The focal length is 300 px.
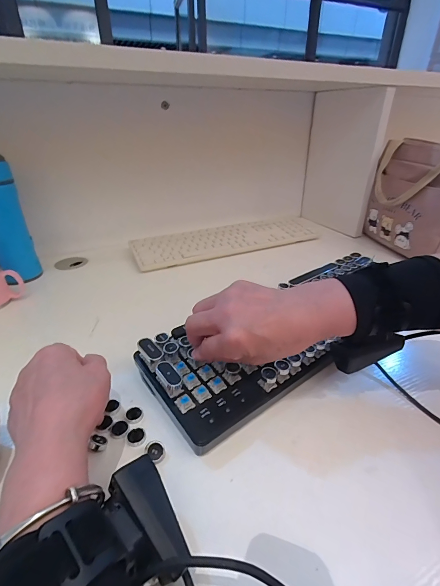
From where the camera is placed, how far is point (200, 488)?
0.24 m

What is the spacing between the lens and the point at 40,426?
191 mm

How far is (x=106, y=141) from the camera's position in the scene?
0.64 metres

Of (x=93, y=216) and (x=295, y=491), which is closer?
(x=295, y=491)

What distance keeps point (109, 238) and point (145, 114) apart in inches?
11.18

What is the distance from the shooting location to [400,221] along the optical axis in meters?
0.62

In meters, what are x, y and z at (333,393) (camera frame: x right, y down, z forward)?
(0.124, 0.110, 0.328)

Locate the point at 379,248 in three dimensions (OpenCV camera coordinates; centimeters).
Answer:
(36.7, -10.2, 69.3)

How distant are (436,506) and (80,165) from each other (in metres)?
0.76

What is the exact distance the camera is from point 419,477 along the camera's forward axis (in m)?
0.25

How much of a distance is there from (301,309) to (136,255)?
0.42 metres

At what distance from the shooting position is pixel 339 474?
25.4 centimetres

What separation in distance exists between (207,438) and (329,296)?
163mm

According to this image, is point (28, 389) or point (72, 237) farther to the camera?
point (72, 237)

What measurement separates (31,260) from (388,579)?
0.64 meters

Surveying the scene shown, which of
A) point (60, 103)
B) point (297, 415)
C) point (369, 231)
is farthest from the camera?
point (369, 231)

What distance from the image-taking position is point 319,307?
0.26m

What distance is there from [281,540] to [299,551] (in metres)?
0.01

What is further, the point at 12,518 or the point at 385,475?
the point at 385,475

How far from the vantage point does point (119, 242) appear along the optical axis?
74.3cm

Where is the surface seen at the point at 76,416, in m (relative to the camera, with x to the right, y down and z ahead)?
(-0.095, 0.082, 0.200)

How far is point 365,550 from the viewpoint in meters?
0.21

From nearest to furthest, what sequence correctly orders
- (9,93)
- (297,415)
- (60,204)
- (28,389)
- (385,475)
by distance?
(28,389)
(385,475)
(297,415)
(9,93)
(60,204)
